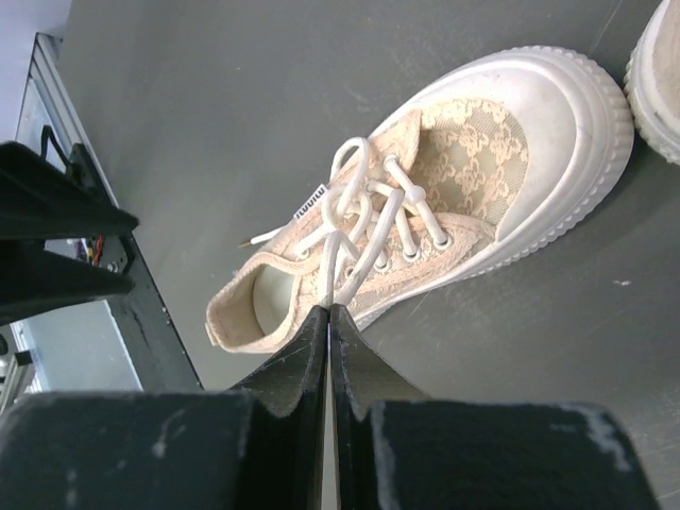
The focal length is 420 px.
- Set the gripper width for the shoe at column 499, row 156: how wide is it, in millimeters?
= 88
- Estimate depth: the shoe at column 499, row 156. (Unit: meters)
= 0.179
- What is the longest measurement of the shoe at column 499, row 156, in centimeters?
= 23.1
